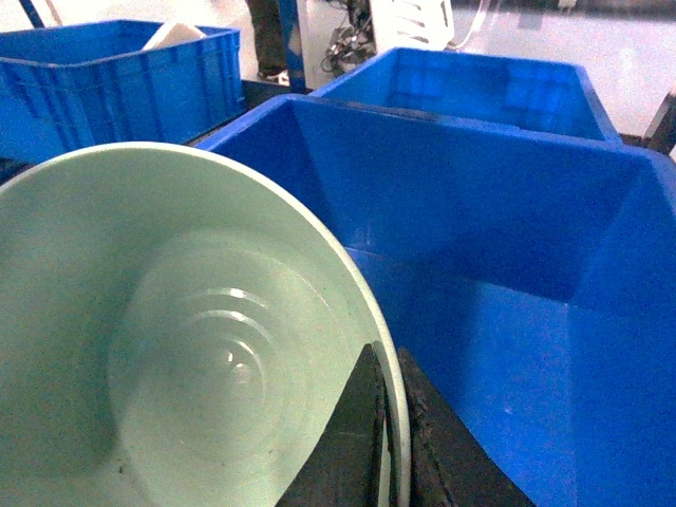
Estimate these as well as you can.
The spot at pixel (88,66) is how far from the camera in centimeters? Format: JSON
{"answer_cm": 56.5}

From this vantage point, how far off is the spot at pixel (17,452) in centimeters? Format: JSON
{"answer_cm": 11.0}

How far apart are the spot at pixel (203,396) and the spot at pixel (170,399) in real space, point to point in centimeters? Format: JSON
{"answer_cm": 1.0}

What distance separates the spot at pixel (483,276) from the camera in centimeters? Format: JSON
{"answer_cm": 45.6}

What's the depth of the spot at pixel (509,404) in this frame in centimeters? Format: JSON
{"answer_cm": 35.4}

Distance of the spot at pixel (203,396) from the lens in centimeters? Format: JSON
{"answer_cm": 12.4}

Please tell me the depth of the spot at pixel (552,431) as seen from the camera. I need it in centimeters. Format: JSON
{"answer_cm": 33.6}

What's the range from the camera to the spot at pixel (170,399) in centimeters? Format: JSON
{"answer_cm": 12.5}

